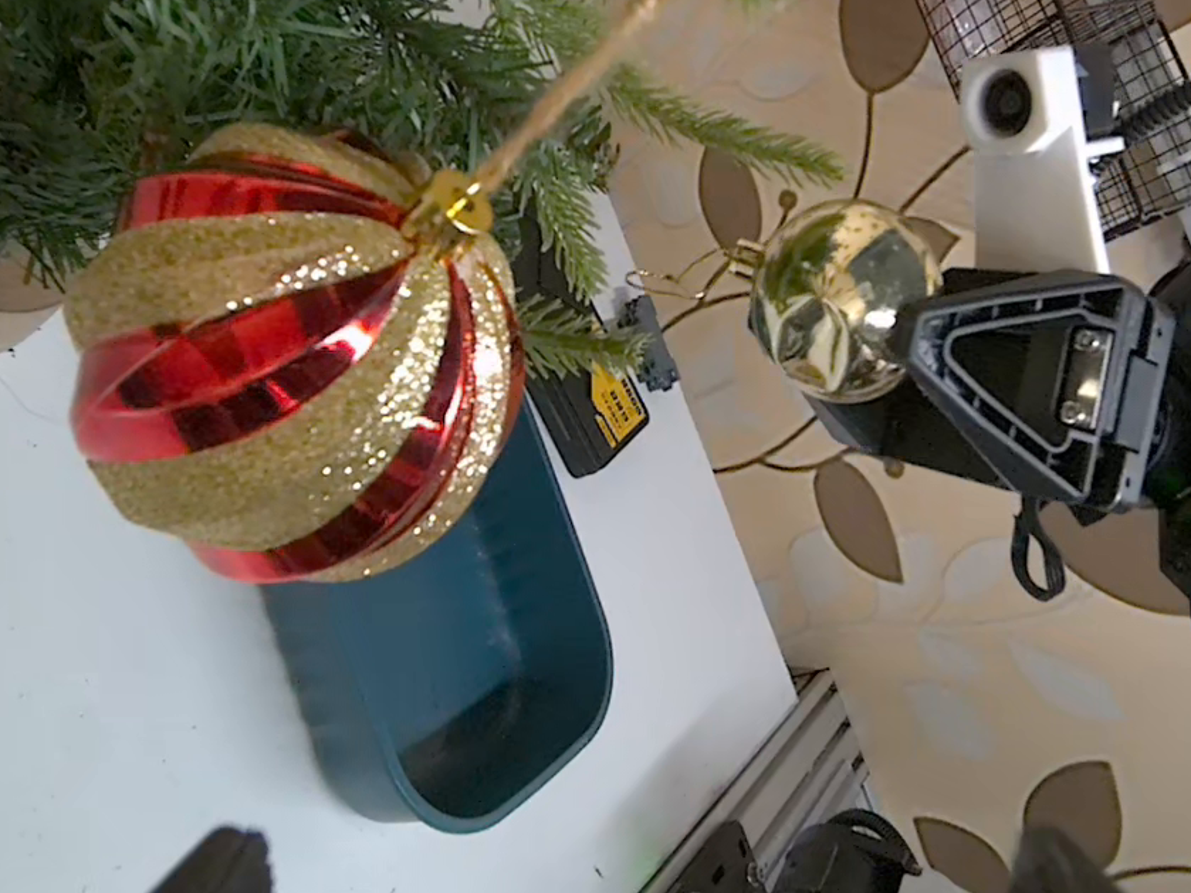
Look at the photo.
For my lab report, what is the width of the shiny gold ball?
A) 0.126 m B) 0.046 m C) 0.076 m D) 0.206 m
B
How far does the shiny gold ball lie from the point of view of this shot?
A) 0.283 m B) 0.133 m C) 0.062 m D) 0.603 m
A
